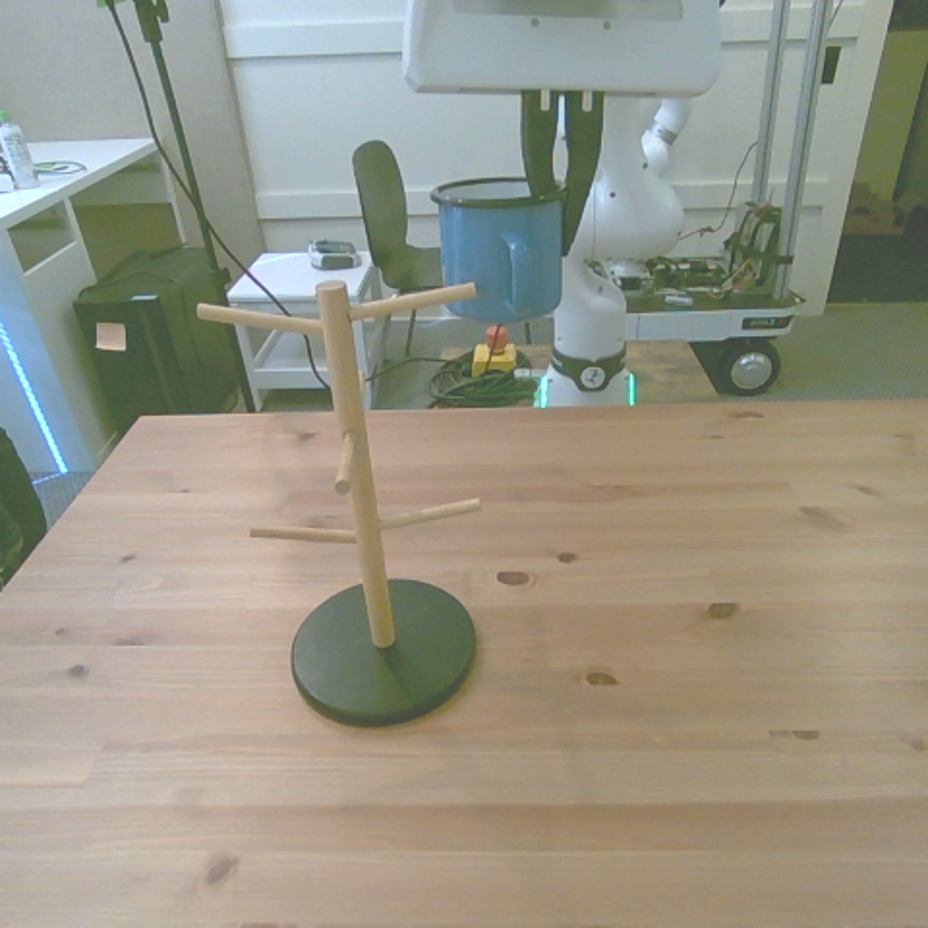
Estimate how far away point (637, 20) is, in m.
0.46
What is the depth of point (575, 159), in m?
0.49
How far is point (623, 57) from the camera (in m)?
0.47
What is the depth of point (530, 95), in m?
0.47
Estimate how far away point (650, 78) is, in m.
0.47
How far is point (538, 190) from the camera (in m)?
0.50
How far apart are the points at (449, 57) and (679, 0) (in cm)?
14.7
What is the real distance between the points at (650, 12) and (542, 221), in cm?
13.7
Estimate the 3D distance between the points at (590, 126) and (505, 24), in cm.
7.9
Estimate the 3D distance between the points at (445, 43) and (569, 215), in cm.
12.7
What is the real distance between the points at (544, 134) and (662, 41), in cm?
8.9
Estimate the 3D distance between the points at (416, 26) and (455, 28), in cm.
2.3
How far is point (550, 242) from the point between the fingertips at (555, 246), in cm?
1.4
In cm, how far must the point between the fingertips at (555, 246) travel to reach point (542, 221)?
2.0
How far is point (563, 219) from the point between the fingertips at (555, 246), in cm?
2.1
